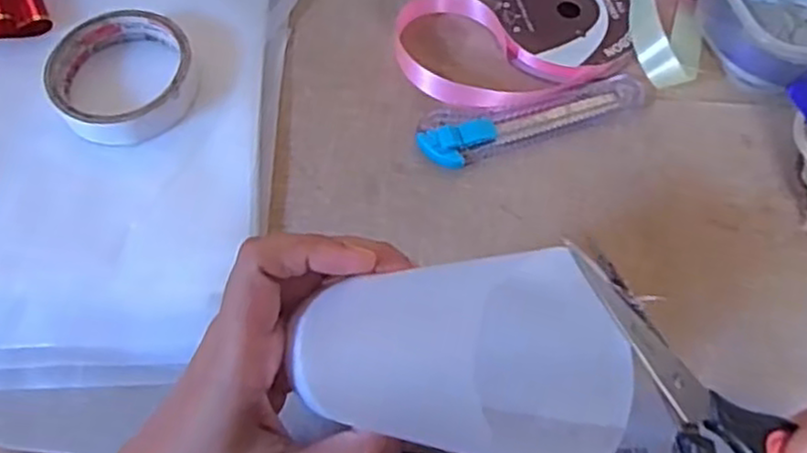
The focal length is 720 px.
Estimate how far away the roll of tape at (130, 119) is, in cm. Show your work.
Edge pixels: (43, 78), (196, 78)
True size: about 9.4 cm
Apparent size = 196 - 43 = 153 px
Distance from the camera = focal length * true size / apparent size = 720 * 9.4 / 153 = 44.2 cm
